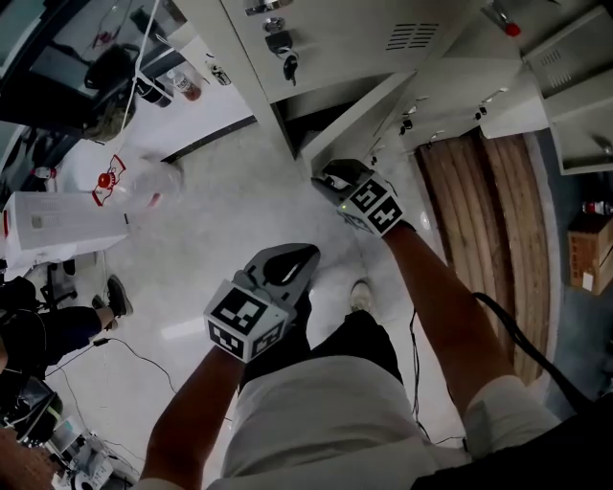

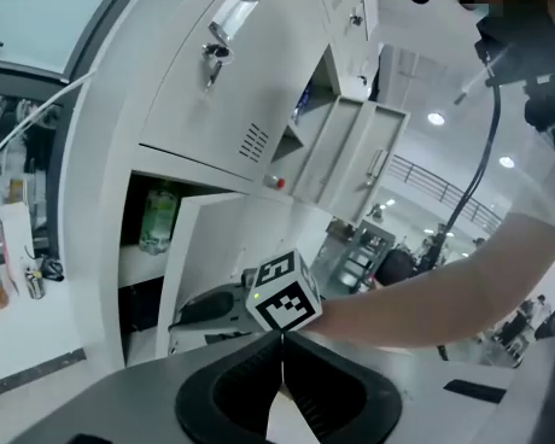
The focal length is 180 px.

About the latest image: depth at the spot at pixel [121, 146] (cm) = 16.0
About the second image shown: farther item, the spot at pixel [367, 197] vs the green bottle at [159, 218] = spot at pixel [367, 197]
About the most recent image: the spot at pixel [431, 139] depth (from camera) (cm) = 466.1
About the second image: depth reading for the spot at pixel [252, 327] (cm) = 17.7
